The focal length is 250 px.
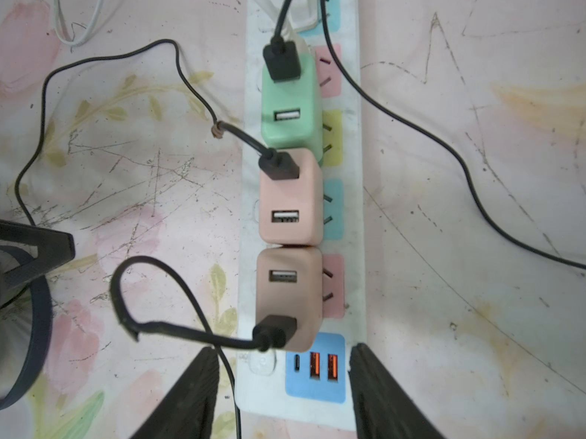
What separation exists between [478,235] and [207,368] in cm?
17.0

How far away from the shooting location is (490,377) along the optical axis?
15.6 centimetres

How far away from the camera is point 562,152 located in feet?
0.529

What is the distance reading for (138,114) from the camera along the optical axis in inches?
8.76

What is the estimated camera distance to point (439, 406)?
0.158 metres

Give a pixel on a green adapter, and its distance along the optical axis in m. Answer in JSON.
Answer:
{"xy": [289, 112], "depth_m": 0.124}

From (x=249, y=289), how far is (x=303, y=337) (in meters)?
0.062

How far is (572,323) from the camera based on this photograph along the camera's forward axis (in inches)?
5.96

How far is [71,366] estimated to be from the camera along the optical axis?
0.206 m

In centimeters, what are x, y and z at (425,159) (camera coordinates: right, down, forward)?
(8.9, -3.8, 17.4)

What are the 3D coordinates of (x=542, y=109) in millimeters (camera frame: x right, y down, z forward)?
(157, -65, 165)

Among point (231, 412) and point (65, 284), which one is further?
point (65, 284)

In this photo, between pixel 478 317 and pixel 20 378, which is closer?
pixel 478 317

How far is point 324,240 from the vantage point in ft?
0.506

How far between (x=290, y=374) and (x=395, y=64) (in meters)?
0.208

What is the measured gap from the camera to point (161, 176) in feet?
0.694

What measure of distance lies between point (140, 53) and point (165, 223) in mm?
157

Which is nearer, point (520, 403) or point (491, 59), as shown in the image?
point (520, 403)
